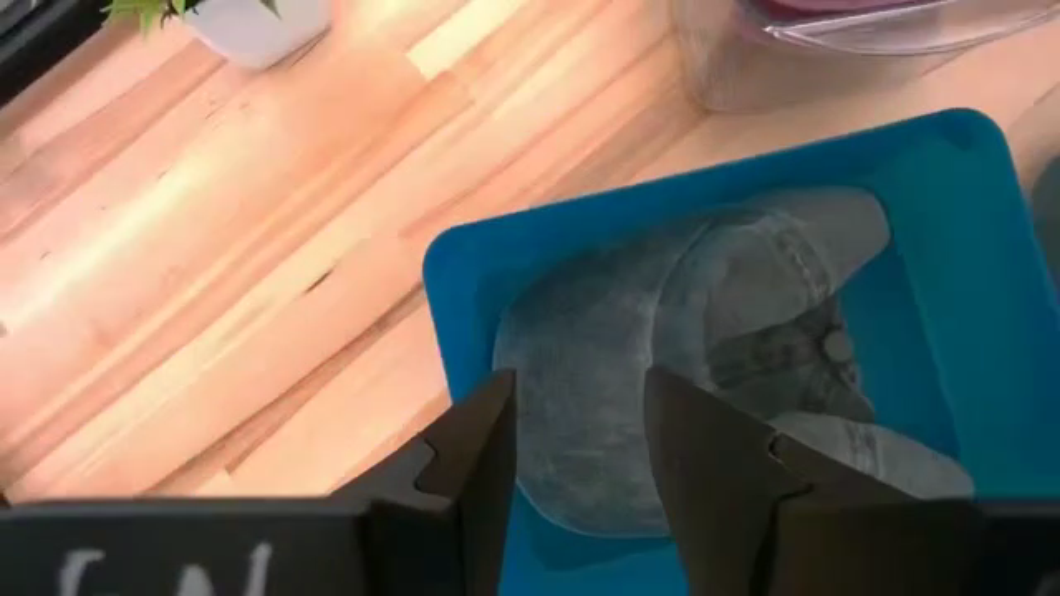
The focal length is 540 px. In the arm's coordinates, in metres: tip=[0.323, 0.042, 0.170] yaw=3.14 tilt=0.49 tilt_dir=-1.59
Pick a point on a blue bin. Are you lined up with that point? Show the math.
Blue bin: pixel (951, 313)
Where the gripper would land: (556, 388)
Error right in the picture ~ 0.206 m
Error up in the picture ~ 0.037 m
Picture right, in the arm's axes = (cos(yaw), sin(yaw)) = (cos(3.14), sin(3.14)) = (-1.000, 0.002)
Picture up, in the arm's axes = (-sin(yaw), cos(yaw)) = (-0.002, -1.000)
Move = error right * picture right + error up * picture up = 0.206 * (-1.000, 0.002) + 0.037 * (-0.002, -1.000) = (-0.206, -0.037) m
New position = tip + move = (0.323, 0.042) + (-0.206, -0.037) = (0.117, 0.005) m
Distance to move = sqrt((-0.206)**2 + (-0.037)**2) = 0.209 m
Lined up (within 0.02 m)? 0.209 >= 0.02, so no
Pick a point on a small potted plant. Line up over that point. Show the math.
Small potted plant: pixel (252, 30)
Where the gripper would land: (556, 388)
Error right in the picture ~ -0.154 m
Error up in the picture ~ 0.182 m
Picture right, in the arm's axes = (cos(yaw), sin(yaw)) = (cos(3.14), sin(3.14)) = (-1.000, 0.002)
Picture up, in the arm's axes = (-sin(yaw), cos(yaw)) = (-0.002, -1.000)
Move = error right * picture right + error up * picture up = -0.154 * (-1.000, 0.002) + 0.182 * (-0.002, -1.000) = (0.154, -0.182) m
New position = tip + move = (0.323, 0.042) + (0.154, -0.182) = (0.477, -0.140) m
Distance to move = sqrt(0.154**2 + (-0.182)**2) = 0.238 m
Lined up to begin with (within 0.02 m)? 0.238 >= 0.02, so no
